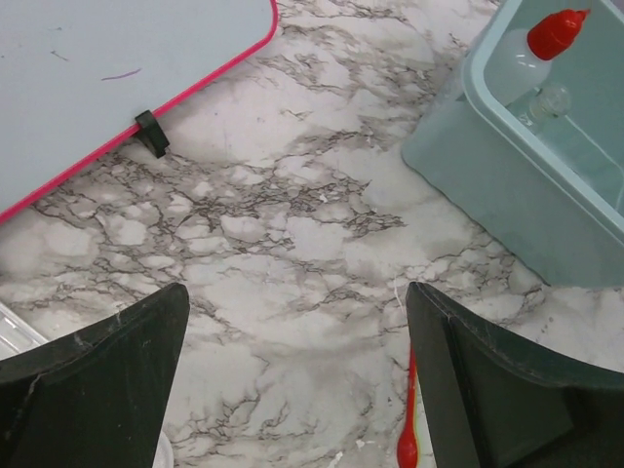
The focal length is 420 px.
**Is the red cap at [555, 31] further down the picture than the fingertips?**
Nope.

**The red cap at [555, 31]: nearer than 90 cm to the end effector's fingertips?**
Yep.

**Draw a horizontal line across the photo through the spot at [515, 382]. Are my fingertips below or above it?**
Above.

